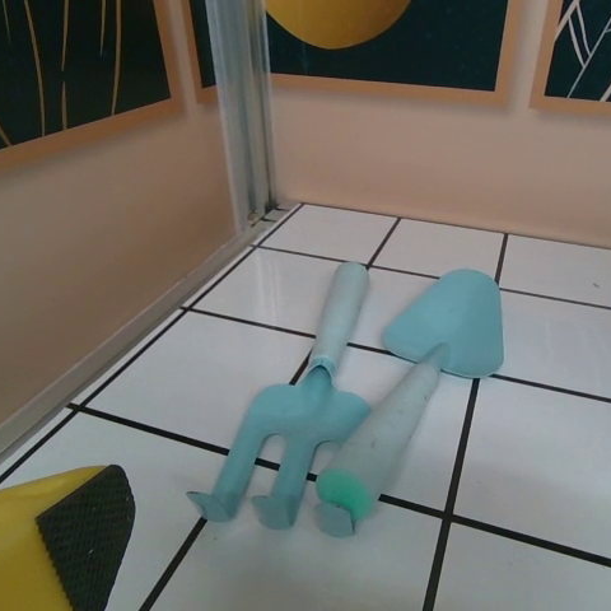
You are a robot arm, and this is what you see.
Could you estimate how far the teal toy fork at x=301, y=407 is from the camera? Measure in centimeters.
Answer: ~25.6 cm
lateral delta fingertips to the teal toy fork at x=301, y=407
Measure in centimeters.
Answer: left: 3.6 cm
